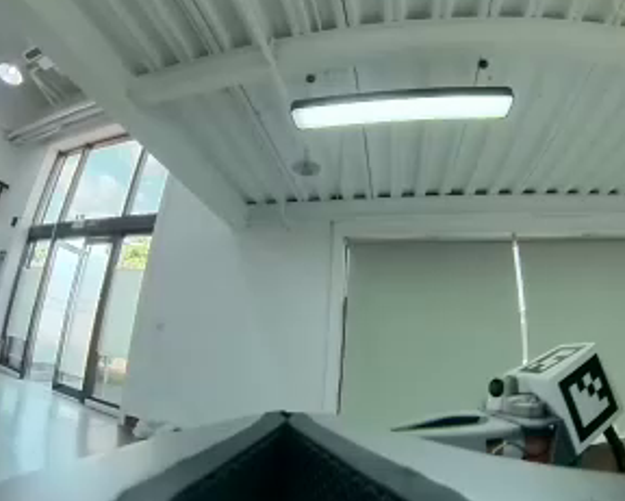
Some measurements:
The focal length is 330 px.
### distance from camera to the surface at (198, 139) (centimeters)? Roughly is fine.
243 centimeters

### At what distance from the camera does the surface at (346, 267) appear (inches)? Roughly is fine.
129 inches

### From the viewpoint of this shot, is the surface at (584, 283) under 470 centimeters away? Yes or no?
yes

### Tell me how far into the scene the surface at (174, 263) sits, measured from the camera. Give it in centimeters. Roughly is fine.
360 centimeters

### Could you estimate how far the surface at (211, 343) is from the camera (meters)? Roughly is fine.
3.18 meters

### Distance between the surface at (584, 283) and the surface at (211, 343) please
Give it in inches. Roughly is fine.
148 inches

